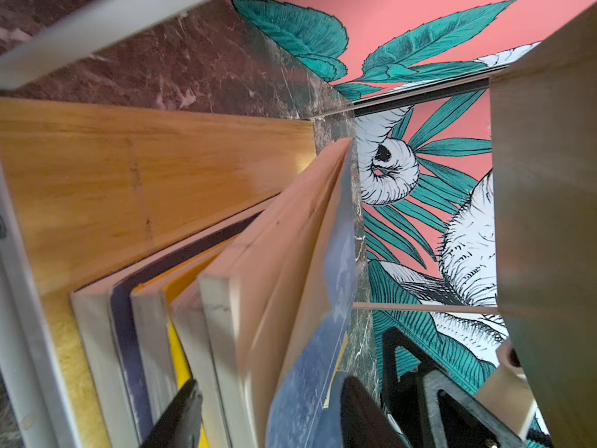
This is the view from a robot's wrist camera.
Operator: Which is nearer in depth, point column 409, row 33 or point column 467, row 379?
1. point column 467, row 379
2. point column 409, row 33
Robot: 2
Operator: how far away is point column 19, row 356 from the camera in this shot
1. 5.2 cm
2. 2.6 cm
3. 1.3 cm
4. 10.6 cm
Robot: 4
Operator: please estimate depth for point column 415, row 65
1. 218.9 cm
2. 59.1 cm
3. 113.8 cm
Robot: 2
Operator: Can you tell if point column 104, row 342 is more than 5.1 cm away from the camera?
1. No
2. Yes
Robot: 2
Operator: Checking: how far is point column 472, row 371 from my camera right now?
1. 20.4 cm
2. 158.9 cm
3. 80.1 cm
4. 40.4 cm
Robot: 3
Operator: Tell me how far it is between point column 472, row 371 and point column 467, row 379.
1. 2.4 cm
2. 4.2 cm
Robot: 1
